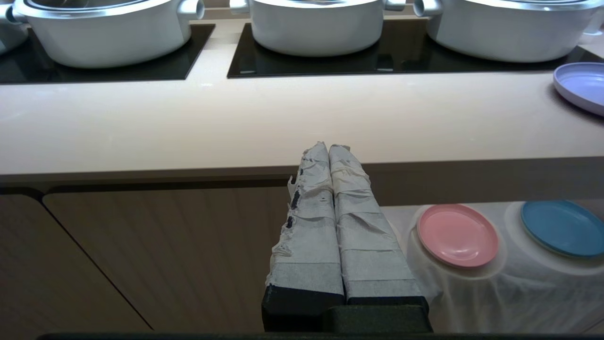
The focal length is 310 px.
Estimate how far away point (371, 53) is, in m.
0.698
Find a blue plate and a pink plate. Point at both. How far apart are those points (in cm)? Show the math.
Blue plate: at (562, 227), depth ≈ 82.4 cm
Pink plate: at (457, 235), depth ≈ 81.7 cm
Offset across the image ≈ 29.0 cm
Depth offset = 82.4 − 81.7 = 0.7 cm
Straight-line distance = √(offset across the image² + depth offset²) = √(29.0² + 0.7²) = 29.0 cm
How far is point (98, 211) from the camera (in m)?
0.467
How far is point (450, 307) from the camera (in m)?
0.754
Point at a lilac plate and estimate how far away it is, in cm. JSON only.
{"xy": [583, 85], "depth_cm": 56.9}
